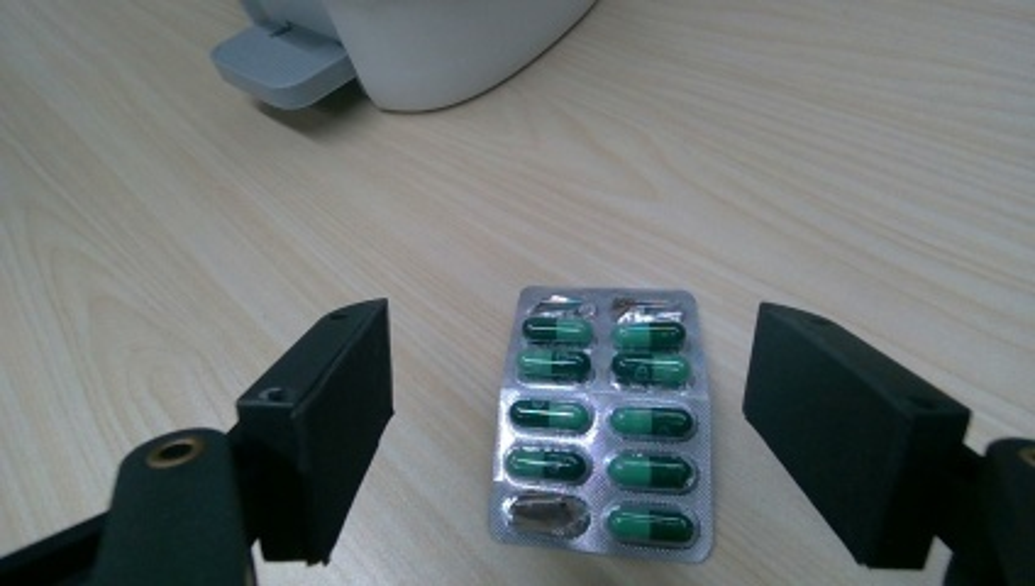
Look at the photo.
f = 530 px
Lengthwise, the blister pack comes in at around seventy-seven millimetres.
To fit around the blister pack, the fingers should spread fifty-four millimetres.
